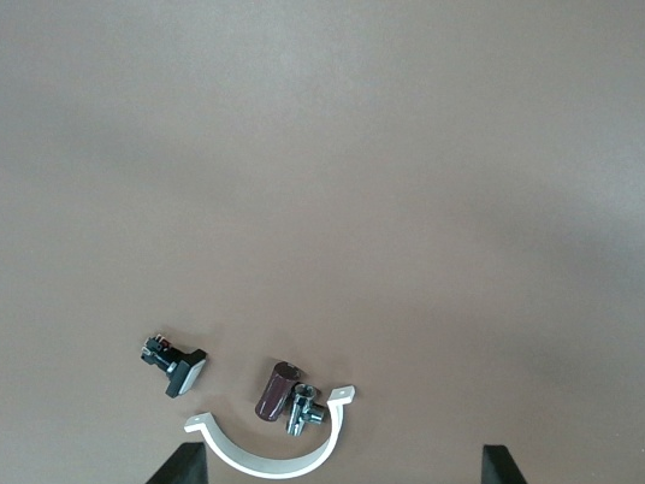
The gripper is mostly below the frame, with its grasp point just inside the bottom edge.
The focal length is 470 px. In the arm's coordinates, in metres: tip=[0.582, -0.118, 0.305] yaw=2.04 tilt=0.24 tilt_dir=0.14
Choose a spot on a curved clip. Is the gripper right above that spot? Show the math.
Curved clip: pixel (274, 467)
Going straight down, the gripper lands at: (386, 260)
Offset right in the picture ≈ -0.134 m
Offset up in the picture ≈ -0.249 m
Picture right, in the arm's axes = (cos(yaw), sin(yaw)) = (cos(2.04), sin(2.04)) = (-0.452, 0.892)
Picture up, in the arm's axes = (-sin(yaw), cos(yaw)) = (-0.892, -0.452)
Move = offset right * picture right + offset up * picture up = -0.134 * (-0.452, 0.892) + (-0.249) * (-0.892, -0.452) = (0.283, -0.007) m
Target = tip + move = (0.582, -0.118) + (0.283, -0.007) = (0.865, -0.125) m
Distance to move = sqrt(0.283^2 + (-0.007)^2) = 0.283 m
Lined up (within 0.02 m)? 0.283 >= 0.02, so no
